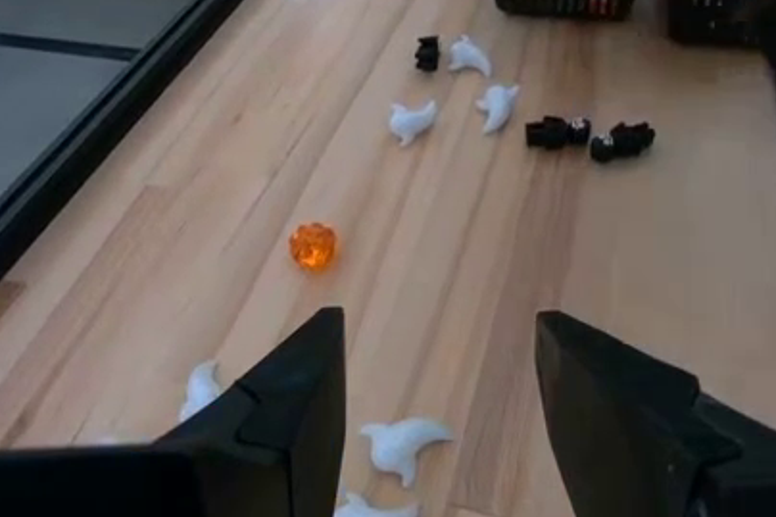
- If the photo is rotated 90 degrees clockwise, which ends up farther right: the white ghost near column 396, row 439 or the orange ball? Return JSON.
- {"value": "the orange ball"}
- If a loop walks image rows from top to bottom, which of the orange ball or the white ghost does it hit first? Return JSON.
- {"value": "the orange ball"}
